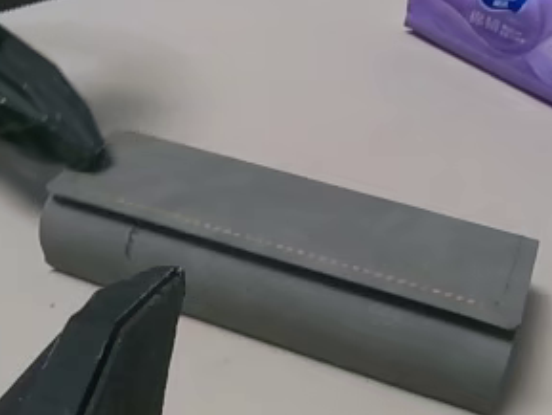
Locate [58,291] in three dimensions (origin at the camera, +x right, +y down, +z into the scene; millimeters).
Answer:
(-70, 27, 243)

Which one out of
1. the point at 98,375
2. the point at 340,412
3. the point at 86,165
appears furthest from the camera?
the point at 86,165

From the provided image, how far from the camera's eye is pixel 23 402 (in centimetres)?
8.7

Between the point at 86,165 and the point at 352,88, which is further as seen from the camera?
the point at 352,88

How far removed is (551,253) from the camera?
267 millimetres

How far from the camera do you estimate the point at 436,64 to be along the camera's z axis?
1.251 feet

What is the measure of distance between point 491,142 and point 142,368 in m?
0.251

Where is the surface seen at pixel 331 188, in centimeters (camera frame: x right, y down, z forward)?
(1.8, -0.6, 24.9)

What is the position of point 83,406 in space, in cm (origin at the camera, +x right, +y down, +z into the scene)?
(-2.2, 2.3, 8.7)

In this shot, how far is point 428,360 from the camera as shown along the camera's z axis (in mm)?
211

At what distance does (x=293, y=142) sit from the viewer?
318 mm

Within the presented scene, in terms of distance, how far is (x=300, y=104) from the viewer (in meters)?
0.344

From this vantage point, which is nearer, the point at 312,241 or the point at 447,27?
the point at 312,241

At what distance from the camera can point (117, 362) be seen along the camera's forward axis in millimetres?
96

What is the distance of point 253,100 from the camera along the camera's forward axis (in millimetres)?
346

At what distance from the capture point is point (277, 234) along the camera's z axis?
0.226 m

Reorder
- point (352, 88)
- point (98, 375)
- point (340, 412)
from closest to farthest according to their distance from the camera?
point (98, 375) → point (340, 412) → point (352, 88)

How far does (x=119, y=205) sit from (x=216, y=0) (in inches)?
9.00

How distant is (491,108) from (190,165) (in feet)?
0.533

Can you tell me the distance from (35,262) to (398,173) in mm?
142

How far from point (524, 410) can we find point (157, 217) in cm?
12.2

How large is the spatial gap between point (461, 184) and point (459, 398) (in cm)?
11.1

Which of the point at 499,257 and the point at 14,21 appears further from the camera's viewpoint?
the point at 14,21
